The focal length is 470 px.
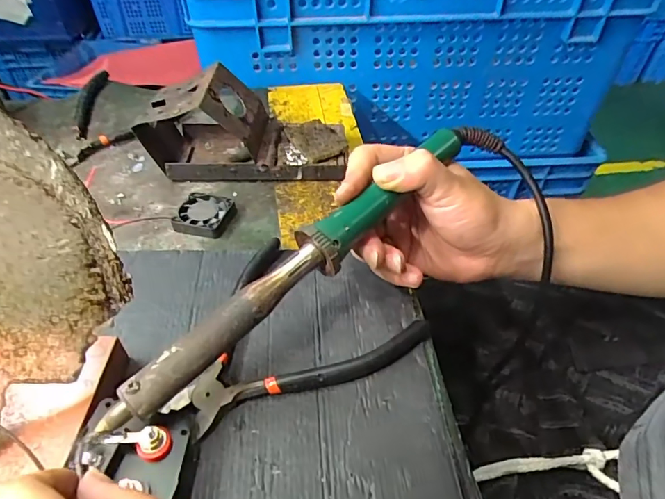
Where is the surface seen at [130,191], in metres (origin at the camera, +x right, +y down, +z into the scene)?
(-0.178, -0.051, 0.410)

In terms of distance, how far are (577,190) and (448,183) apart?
1.773 ft

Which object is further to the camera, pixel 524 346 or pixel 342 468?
pixel 524 346

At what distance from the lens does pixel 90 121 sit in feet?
1.556

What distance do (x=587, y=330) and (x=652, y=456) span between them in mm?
125

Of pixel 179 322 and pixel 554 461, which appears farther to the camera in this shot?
pixel 554 461

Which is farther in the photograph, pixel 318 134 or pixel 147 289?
pixel 318 134

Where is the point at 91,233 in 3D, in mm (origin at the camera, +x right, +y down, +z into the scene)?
(-116, -8, 223)

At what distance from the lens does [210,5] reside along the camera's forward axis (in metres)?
0.507

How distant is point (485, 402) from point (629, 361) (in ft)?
0.428

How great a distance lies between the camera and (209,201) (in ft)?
1.258

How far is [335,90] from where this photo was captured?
1.796 feet

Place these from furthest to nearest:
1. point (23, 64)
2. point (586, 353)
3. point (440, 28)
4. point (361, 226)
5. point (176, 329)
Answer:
point (23, 64), point (440, 28), point (586, 353), point (176, 329), point (361, 226)

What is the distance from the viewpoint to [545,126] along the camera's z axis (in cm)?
65.2

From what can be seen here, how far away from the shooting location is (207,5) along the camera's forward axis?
19.96 inches

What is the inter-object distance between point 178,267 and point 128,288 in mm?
85

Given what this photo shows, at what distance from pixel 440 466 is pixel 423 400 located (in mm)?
38

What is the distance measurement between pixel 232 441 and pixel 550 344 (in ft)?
1.032

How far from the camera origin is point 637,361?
407mm

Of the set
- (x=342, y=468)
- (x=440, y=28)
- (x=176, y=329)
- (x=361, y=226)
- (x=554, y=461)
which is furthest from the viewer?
(x=440, y=28)

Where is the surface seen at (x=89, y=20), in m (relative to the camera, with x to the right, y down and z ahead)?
(-0.841, -0.792, 1.609)

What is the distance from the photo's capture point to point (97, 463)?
0.690 ft

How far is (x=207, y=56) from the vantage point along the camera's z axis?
558 mm
